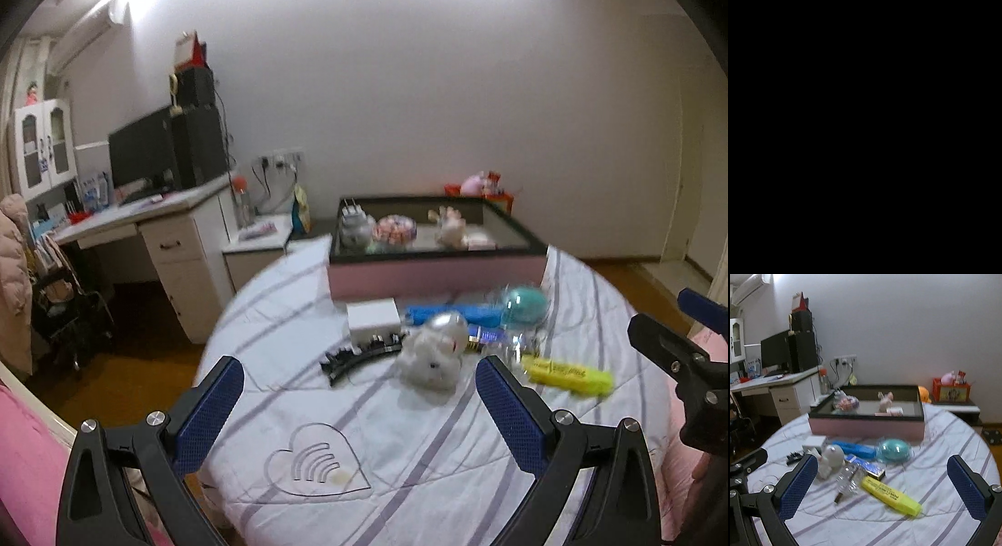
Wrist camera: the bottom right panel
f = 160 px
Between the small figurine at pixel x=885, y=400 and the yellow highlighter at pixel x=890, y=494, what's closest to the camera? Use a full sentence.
Of the yellow highlighter at pixel x=890, y=494 and the small figurine at pixel x=885, y=400, the one nearer the lens is the yellow highlighter.
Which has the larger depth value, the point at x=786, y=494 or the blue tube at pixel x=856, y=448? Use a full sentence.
Ranking the point at x=786, y=494 and the blue tube at pixel x=856, y=448 by depth, the farther comes out as the blue tube at pixel x=856, y=448.
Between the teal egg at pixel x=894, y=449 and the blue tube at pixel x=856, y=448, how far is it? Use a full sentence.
From the blue tube at pixel x=856, y=448 to the teal egg at pixel x=894, y=449 it is 7.5 centimetres.
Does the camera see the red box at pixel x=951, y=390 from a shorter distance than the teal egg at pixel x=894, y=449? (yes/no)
No.
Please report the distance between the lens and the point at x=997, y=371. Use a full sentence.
The estimated depth of the point at x=997, y=371 from the camera is 112.1 centimetres.
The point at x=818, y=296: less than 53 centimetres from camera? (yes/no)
No.
